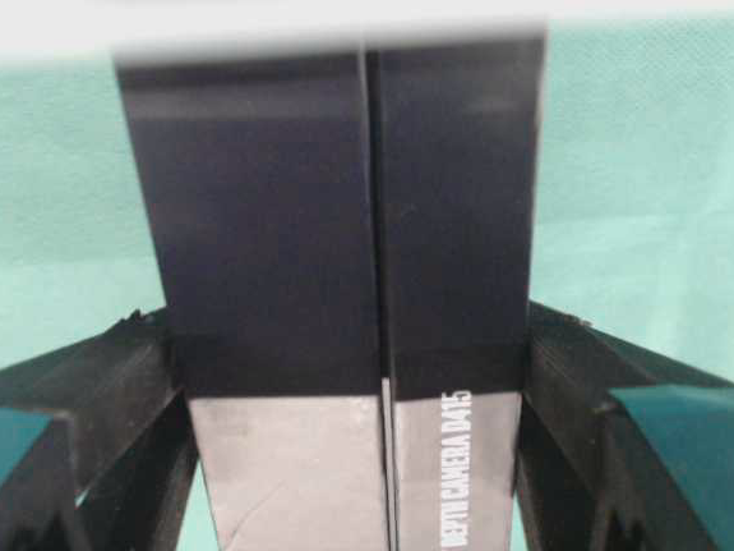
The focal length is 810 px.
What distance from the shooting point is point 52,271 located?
213 mm

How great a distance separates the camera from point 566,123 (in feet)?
0.680

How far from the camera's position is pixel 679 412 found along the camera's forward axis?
0.096m

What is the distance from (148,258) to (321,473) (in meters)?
0.103

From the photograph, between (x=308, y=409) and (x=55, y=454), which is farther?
(x=308, y=409)

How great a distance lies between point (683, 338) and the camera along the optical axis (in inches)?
9.73

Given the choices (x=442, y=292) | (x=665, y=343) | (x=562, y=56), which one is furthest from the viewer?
(x=665, y=343)

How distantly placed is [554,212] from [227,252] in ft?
0.418

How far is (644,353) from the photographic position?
0.119 meters

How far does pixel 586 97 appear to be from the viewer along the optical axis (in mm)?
204

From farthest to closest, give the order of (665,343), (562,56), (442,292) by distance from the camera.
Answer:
(665,343) → (562,56) → (442,292)

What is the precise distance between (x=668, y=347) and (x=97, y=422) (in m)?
0.192

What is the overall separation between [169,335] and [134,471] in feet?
0.078

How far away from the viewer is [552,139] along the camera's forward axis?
0.686ft

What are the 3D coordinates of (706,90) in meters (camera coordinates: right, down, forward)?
(0.085, -0.047, 0.206)

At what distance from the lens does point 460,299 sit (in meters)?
0.120

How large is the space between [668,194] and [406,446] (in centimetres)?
12.7

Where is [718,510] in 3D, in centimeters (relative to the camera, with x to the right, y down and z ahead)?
(3.8, 2.6, 8.9)

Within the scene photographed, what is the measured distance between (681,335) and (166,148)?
188 mm

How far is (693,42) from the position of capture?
0.199 meters

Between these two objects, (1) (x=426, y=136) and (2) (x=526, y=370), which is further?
(2) (x=526, y=370)

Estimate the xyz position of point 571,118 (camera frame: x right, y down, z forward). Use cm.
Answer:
(5.1, -4.0, 20.6)

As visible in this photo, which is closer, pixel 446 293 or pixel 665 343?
pixel 446 293
